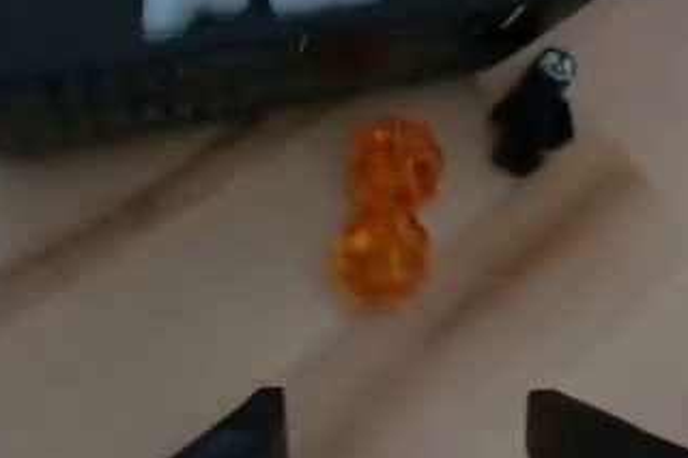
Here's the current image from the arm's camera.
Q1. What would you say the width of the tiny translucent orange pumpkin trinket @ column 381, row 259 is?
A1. 2.2 cm

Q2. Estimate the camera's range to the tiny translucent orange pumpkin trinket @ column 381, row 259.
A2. 15.7 cm

